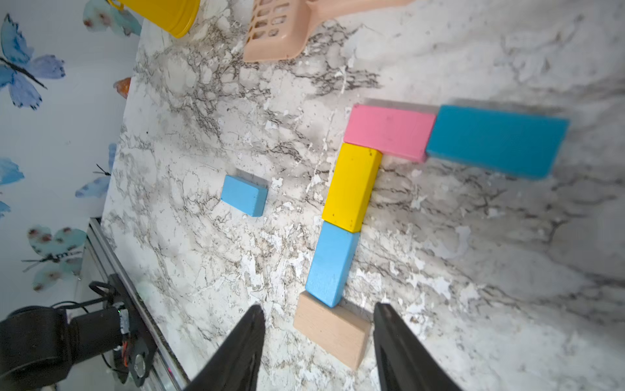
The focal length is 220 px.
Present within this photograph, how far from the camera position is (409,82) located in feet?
0.54

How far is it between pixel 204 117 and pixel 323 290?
0.893 ft

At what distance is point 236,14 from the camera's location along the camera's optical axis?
285 millimetres

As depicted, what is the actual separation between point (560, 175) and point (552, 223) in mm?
25

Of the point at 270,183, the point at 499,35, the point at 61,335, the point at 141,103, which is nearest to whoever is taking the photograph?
the point at 499,35

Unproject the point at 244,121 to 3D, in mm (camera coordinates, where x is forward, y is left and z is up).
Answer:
(262, 82, 81)

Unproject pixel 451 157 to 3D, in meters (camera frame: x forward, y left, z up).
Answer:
(0.135, -0.085, 0.021)

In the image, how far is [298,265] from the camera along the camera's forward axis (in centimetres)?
20.8

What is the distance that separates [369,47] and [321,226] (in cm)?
14.9

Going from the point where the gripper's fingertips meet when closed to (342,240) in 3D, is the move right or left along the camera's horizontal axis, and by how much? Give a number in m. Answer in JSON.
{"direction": "right", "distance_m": 0.022}

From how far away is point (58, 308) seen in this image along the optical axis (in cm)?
33.2

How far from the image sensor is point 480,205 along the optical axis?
13.8 centimetres

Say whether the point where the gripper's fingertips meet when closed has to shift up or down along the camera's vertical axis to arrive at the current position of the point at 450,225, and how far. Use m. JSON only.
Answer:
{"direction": "up", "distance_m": 0.031}

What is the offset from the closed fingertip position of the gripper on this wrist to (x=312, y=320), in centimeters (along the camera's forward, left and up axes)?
(8.4, 0.2, -4.5)

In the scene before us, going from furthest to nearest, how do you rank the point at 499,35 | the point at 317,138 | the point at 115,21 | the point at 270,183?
1. the point at 115,21
2. the point at 270,183
3. the point at 317,138
4. the point at 499,35

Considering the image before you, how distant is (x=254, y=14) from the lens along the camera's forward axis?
23.4cm

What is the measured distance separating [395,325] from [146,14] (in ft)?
1.53

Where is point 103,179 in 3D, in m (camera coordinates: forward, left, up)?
(0.541, 0.521, 0.034)

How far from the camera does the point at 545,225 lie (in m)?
0.12

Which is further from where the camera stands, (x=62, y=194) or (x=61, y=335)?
(x=62, y=194)

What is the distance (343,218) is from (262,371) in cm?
17.7

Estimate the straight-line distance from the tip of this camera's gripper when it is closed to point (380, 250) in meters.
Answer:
0.09

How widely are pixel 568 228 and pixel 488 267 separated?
0.04 meters

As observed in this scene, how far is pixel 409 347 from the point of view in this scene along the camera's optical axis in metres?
0.07

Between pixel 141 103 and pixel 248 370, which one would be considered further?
pixel 141 103

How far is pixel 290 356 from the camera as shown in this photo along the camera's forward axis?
0.21m

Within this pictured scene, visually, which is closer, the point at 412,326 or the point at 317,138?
the point at 412,326
